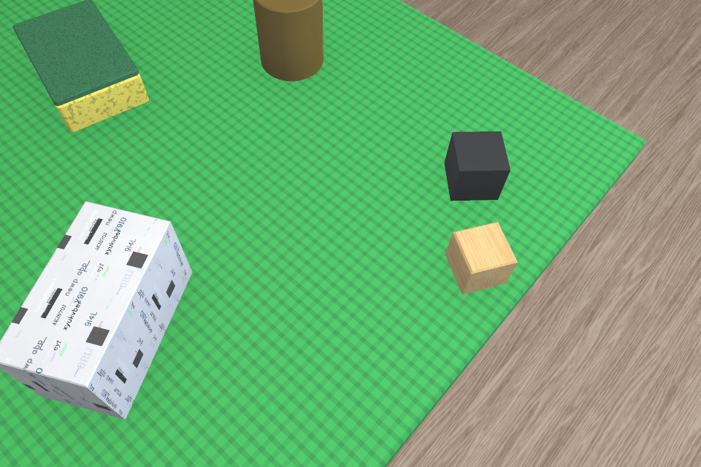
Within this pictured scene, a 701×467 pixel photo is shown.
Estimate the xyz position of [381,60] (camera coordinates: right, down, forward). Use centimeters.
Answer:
(3.1, -17.2, 57.6)

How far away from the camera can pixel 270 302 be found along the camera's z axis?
17.09 inches

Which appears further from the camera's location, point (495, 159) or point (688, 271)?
point (688, 271)

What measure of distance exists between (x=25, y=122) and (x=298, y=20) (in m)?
0.26

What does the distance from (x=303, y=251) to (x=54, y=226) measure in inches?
7.89

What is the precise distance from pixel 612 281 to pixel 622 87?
2.116ft

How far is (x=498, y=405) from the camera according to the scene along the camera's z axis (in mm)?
1161

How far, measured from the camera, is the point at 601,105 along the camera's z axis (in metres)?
1.61

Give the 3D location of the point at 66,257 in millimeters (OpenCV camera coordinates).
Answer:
(-180, 15, 366)

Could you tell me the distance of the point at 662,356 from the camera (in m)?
1.23

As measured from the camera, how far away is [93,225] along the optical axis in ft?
1.25

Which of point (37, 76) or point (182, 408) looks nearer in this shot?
point (182, 408)

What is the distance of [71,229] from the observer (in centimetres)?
37.8

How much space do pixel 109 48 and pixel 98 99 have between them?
0.05 m

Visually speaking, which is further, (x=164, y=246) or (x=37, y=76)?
(x=37, y=76)

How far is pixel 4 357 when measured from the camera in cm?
33.2

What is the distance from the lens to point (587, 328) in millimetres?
1253
